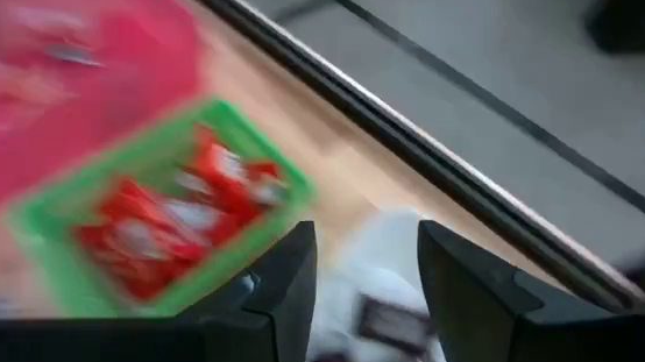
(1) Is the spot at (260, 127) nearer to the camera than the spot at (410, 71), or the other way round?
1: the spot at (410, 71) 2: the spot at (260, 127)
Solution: 2
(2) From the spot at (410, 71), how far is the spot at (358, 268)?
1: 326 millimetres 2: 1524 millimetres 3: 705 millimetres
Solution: 2
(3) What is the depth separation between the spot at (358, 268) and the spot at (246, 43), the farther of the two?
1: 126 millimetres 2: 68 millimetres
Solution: 1
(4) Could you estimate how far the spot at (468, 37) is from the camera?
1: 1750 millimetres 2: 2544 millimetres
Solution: 1
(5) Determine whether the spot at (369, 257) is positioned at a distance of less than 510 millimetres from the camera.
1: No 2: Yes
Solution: 2
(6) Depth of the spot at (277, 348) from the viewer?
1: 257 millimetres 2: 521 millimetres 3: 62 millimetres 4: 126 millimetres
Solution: 3
